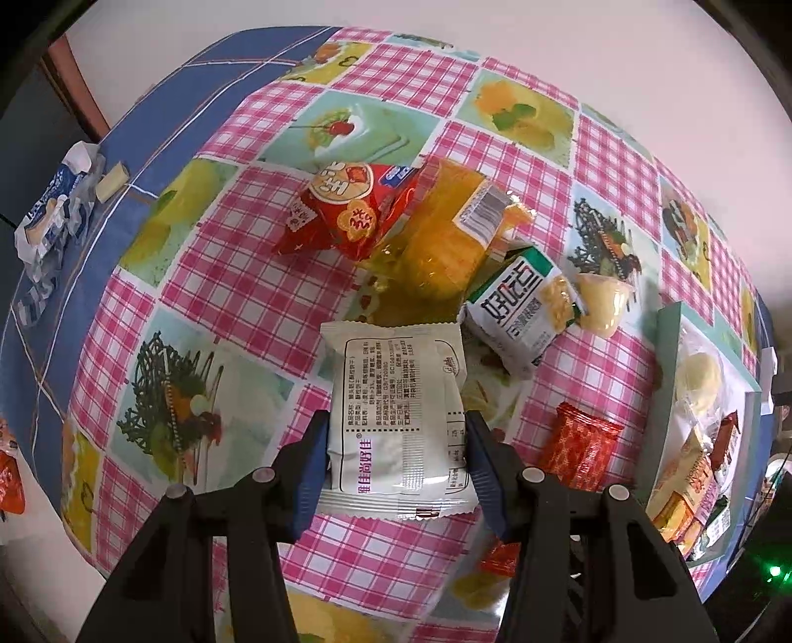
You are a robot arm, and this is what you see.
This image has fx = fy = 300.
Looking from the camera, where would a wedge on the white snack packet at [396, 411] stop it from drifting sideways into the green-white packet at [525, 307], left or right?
Right.
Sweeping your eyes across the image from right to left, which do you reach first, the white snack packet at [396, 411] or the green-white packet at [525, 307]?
The green-white packet.
